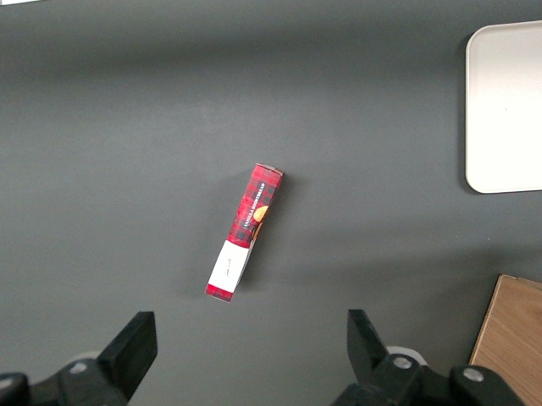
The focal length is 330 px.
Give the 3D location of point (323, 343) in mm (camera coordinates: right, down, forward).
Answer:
(88, 243, 583)

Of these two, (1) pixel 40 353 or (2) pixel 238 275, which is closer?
(2) pixel 238 275

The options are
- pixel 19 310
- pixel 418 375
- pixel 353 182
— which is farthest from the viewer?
pixel 19 310

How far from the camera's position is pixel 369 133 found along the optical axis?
0.529 metres

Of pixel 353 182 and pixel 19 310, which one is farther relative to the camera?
pixel 19 310

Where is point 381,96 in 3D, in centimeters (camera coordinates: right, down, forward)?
(17.2, -17.7, 52.2)

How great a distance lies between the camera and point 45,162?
0.554m

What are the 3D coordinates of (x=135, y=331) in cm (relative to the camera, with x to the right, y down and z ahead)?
(-5.1, 4.6, 12.1)

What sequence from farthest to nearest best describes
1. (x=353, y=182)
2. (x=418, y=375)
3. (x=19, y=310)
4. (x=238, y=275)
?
1. (x=19, y=310)
2. (x=353, y=182)
3. (x=238, y=275)
4. (x=418, y=375)

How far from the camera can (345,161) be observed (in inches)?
21.13

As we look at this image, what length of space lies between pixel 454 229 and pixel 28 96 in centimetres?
74.2

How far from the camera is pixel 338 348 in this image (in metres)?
0.598

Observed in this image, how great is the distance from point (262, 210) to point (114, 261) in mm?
290

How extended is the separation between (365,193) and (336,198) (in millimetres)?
48

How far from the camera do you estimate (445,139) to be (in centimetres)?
52.8

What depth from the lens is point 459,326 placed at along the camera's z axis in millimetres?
567

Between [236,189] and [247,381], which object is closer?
[236,189]

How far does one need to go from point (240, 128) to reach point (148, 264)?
0.284 meters

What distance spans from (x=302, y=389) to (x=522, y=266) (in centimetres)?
43.8

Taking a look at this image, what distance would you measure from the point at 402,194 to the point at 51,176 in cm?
59.4

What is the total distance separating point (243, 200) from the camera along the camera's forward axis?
0.477 metres

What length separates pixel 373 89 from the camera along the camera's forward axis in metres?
0.520

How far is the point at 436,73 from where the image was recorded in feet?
1.689
